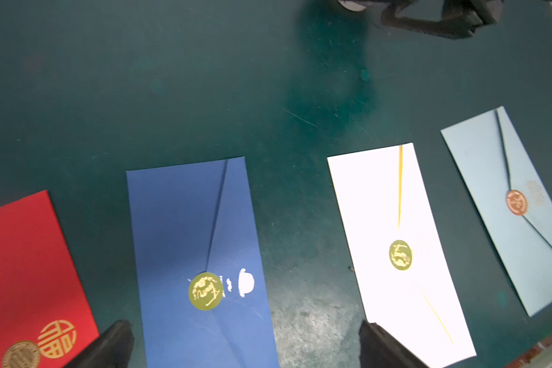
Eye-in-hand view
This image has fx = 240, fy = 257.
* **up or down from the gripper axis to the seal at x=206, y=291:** down
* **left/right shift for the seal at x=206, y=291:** left: 1.4 in
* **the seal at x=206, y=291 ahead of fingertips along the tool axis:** 3.6 in
